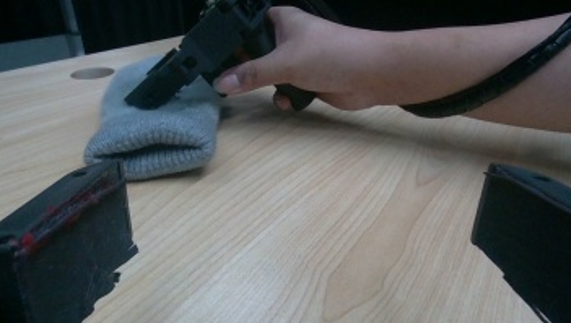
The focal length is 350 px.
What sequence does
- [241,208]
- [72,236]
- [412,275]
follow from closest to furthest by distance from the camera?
[72,236] < [412,275] < [241,208]

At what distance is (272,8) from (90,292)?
25.7 centimetres

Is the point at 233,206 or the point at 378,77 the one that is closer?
the point at 233,206

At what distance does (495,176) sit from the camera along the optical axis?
0.087 meters

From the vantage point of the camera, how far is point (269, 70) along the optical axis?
0.881 ft

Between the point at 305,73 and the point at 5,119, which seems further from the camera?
the point at 5,119

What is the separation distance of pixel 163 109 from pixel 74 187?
0.197m

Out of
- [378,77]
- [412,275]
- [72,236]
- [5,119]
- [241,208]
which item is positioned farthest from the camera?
[5,119]

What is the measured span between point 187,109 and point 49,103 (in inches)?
6.93

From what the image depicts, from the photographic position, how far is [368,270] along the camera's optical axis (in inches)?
6.82

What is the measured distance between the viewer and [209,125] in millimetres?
242

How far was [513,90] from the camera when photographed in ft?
0.763

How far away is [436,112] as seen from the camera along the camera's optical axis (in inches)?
10.33

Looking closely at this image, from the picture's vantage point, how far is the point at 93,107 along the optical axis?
0.325 metres

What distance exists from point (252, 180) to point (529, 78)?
0.611 ft

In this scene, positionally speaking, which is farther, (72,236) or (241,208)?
(241,208)

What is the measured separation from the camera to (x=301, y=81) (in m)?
0.274

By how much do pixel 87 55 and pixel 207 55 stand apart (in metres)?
0.331

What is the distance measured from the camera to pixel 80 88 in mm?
368

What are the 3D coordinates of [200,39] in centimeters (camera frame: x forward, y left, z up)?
(24.1, 5.9, 8.5)

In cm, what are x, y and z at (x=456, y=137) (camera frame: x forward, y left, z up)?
(30.9, -14.6, 2.1)

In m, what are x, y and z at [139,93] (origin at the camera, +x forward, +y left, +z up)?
(0.258, 0.110, 0.051)

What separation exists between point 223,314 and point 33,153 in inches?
7.97
